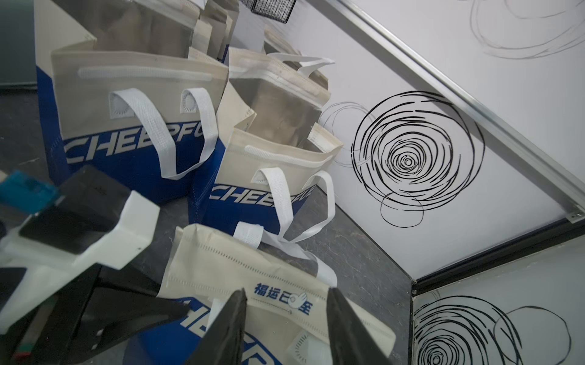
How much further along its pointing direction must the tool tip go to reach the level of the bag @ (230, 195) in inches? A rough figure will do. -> 7
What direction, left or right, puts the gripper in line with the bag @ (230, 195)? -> left
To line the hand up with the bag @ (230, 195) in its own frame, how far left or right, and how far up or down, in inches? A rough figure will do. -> left: 3, down: 2
